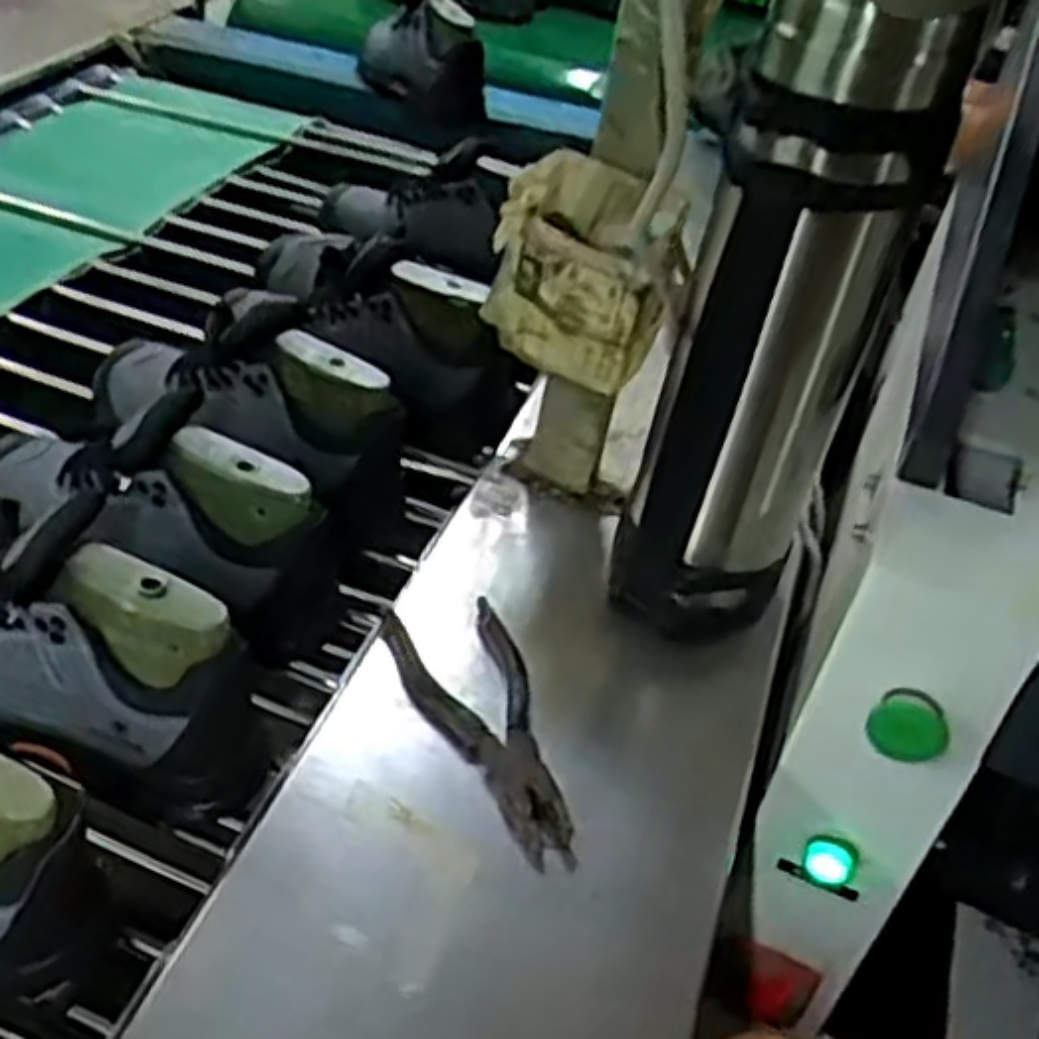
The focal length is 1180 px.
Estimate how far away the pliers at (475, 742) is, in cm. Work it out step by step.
Edge pixels: (386, 613), (573, 871)
True span across the line of sight ≈ 18.7 cm
Span in the image = √((573 − 386)² + (871 − 613)²) = 319 px
Distance from the camera = focal length × true span ÷ span in the image = 1180 × 18.7 ÷ 319 = 69.2 cm
